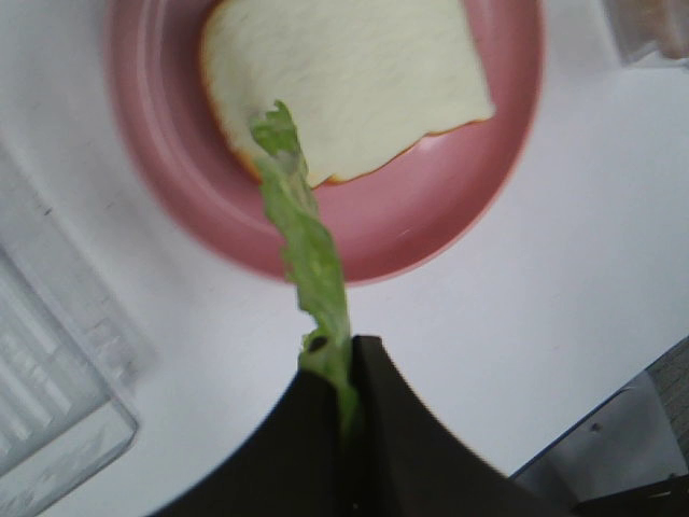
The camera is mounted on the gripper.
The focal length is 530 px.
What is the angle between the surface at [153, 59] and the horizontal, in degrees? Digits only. 25
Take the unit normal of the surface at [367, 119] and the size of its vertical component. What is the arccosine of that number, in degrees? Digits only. 1
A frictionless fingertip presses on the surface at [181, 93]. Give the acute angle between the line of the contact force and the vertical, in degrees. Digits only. 3
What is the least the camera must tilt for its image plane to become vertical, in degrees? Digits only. 69
